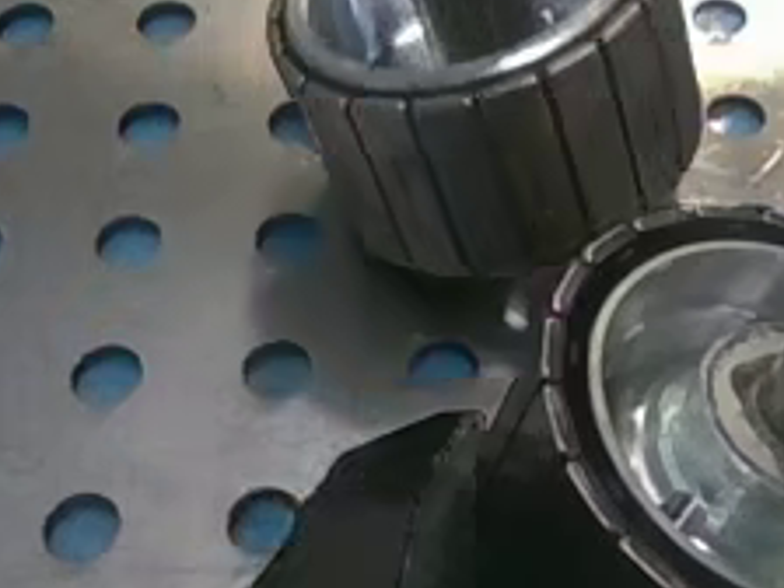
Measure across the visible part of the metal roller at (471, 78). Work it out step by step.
Actual size ≈ 3.4 cm
Opposite edges: (317, 130), (679, 9)
Apparent size = √((679 − 317)² + (130 − 9)²) = 382 px
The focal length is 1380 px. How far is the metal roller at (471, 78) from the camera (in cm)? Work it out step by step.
Distance from the camera = focal length × actual size ÷ apparent size = 1380 × 3.4 ÷ 382 = 12.3 cm
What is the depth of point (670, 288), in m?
0.105
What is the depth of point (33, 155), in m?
0.144
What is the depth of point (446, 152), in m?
0.118
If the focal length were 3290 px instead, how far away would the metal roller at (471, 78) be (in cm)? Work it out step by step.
Distance from the camera = focal length × actual size ÷ apparent size = 3290 × 3.4 ÷ 382 = 29.3 cm
